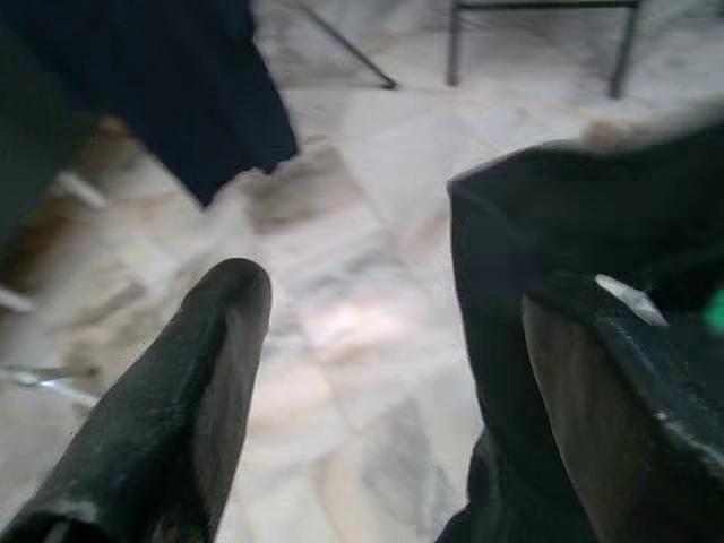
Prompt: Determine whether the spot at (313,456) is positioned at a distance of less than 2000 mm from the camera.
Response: Yes

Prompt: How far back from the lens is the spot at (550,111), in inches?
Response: Depth: 41.0 in.

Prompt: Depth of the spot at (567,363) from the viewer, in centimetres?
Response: Roughly 7.8 cm.

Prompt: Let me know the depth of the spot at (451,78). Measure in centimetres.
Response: I'd say 116.1 cm.

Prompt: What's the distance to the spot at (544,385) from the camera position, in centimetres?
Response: The depth is 8.9 cm.

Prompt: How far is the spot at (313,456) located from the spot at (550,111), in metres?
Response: Roughly 0.905 m in a straight line.

